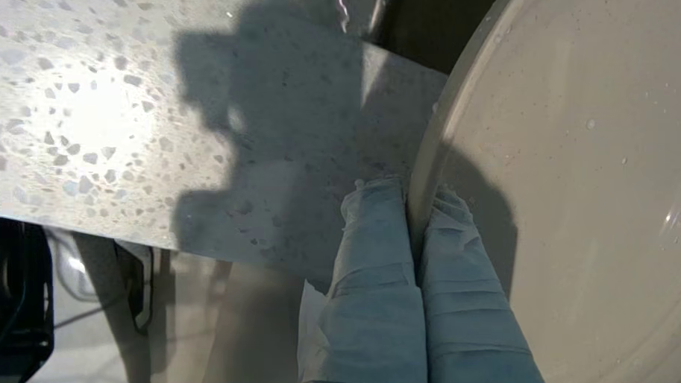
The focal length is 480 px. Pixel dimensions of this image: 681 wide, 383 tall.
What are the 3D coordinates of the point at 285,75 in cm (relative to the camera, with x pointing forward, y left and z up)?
(19.7, 2.2, 4.6)

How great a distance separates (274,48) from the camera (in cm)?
19.4

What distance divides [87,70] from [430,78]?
0.136 metres

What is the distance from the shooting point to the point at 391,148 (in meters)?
0.213

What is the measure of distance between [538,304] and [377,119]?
10.0 centimetres

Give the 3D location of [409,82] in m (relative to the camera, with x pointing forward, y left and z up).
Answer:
(0.215, -0.030, 0.048)

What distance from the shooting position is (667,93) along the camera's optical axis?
16.1 cm

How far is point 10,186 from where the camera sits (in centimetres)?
17.0

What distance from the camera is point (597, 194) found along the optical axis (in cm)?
16.4

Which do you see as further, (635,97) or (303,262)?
(303,262)

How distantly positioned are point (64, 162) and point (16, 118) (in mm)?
20

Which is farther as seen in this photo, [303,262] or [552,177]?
[303,262]

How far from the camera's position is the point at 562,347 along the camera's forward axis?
6.82 inches

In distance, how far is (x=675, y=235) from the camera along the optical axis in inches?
7.30

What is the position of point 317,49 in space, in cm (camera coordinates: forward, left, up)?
(20.0, 1.0, 5.7)

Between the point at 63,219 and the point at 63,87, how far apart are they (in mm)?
46

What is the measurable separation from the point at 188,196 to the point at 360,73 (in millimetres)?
87

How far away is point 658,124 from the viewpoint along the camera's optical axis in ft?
0.542

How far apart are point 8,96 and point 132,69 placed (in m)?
0.040

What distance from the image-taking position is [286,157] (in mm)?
200
